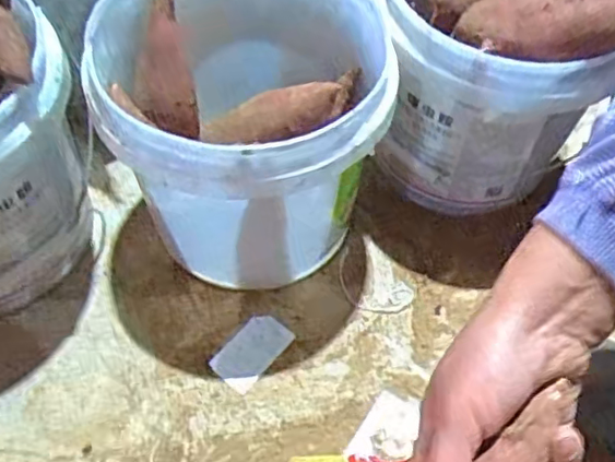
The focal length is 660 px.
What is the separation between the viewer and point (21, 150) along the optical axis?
16.63 inches

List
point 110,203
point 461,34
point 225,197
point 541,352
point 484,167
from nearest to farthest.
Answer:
1. point 541,352
2. point 225,197
3. point 461,34
4. point 484,167
5. point 110,203

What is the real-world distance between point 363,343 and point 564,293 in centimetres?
25.1

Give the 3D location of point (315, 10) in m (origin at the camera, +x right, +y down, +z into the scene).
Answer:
(0.007, -0.180, 0.541)

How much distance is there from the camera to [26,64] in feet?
1.352

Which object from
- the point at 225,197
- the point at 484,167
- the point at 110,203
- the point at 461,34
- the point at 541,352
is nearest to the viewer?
the point at 541,352

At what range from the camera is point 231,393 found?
506 millimetres

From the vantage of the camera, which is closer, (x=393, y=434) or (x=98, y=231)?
(x=393, y=434)

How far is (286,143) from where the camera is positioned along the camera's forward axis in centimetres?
38.9

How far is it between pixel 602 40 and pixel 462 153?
0.134m

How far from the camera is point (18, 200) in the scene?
45.7cm

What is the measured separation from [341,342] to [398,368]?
0.051 m

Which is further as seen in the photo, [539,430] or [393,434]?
[393,434]

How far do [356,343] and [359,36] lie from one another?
24.1 cm

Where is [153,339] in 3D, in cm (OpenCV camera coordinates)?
(-12.3, 8.7, 53.2)

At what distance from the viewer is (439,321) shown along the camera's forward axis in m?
0.542

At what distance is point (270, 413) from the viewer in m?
0.497

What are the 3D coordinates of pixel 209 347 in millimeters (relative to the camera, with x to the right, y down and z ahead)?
(-78, 94, 530)

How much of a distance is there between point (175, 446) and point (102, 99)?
25.0cm

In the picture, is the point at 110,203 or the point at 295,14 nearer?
the point at 295,14

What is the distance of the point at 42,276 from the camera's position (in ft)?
1.760

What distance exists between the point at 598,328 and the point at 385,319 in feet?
0.814

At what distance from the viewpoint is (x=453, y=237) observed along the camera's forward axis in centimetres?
59.0
